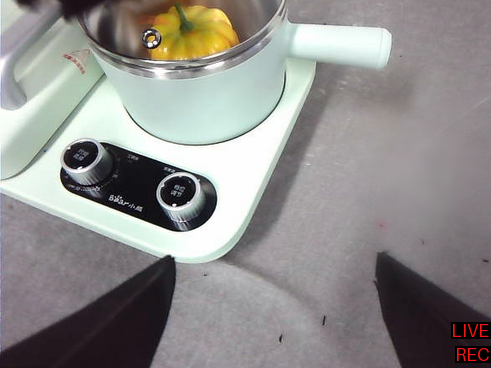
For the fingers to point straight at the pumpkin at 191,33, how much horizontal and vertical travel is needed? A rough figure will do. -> 3 in left and 3 in up, roughly.
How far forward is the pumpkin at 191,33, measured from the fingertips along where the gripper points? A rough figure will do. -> It's 9 in.
